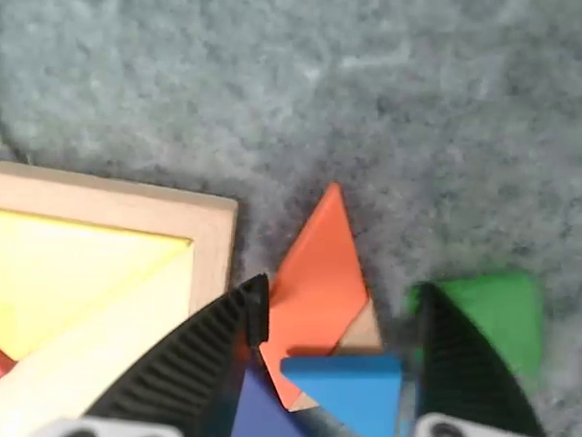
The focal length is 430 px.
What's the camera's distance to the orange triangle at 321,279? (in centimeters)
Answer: 12.0 centimeters
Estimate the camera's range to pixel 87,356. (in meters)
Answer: 0.137 meters
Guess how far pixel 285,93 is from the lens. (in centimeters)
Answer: 10.6 centimeters
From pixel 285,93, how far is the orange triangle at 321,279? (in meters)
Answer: 0.050 meters
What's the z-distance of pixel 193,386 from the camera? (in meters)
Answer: 0.086 meters
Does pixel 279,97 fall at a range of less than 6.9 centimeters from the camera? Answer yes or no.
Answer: No
